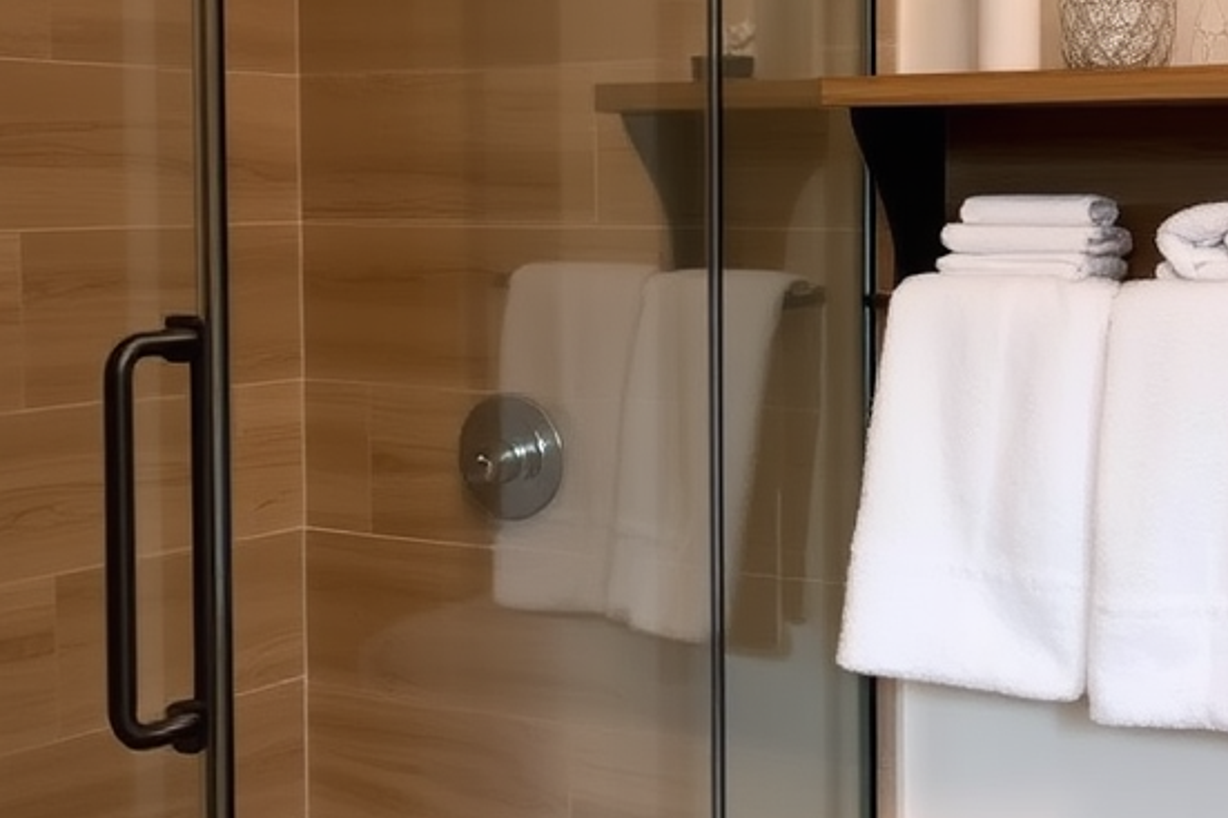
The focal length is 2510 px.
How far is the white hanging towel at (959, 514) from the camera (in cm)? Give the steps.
Edges: (997, 276), (965, 690)
True size ≈ 36.1 cm
Apparent size = √((997 - 965)² + (690 - 276)²) = 415 px
Depth = focal length × true size / apparent size = 2510 × 36.1 / 415 = 218.3 cm
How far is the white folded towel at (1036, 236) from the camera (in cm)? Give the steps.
Edges: (941, 238), (1131, 240)
True size ≈ 16.6 cm
Apparent size = √((1131 - 941)² + (240 - 238)²) = 190 px
Depth = focal length × true size / apparent size = 2510 × 16.6 / 190 = 219.3 cm
